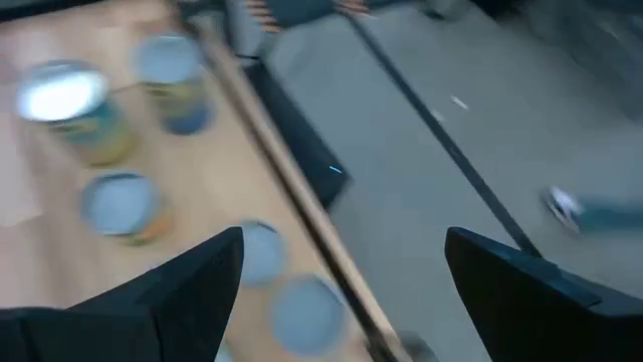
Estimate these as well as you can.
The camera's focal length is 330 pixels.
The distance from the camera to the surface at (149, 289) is 6.5 cm.
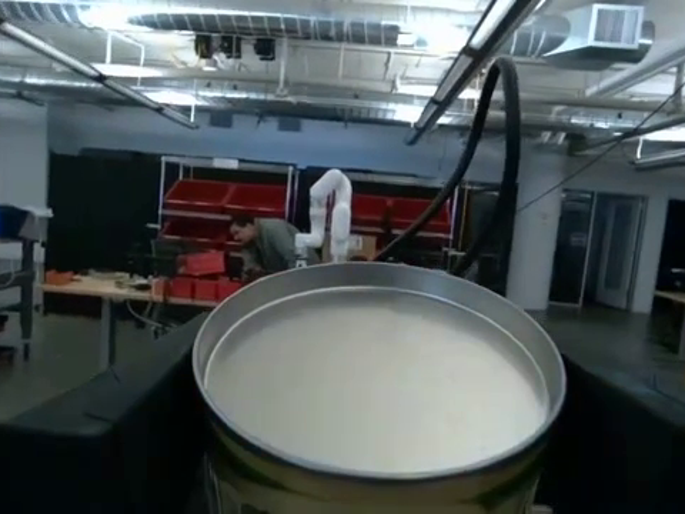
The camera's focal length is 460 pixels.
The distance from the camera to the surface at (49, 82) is 462.6 cm.
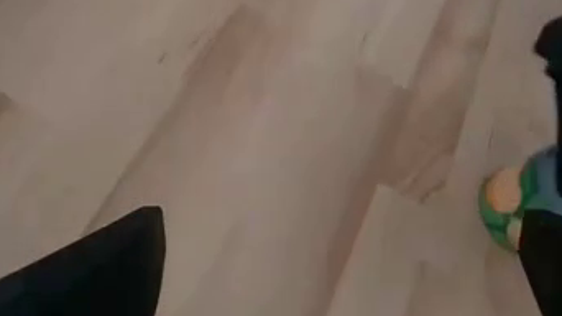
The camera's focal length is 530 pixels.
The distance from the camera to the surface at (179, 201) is 30.7 cm.
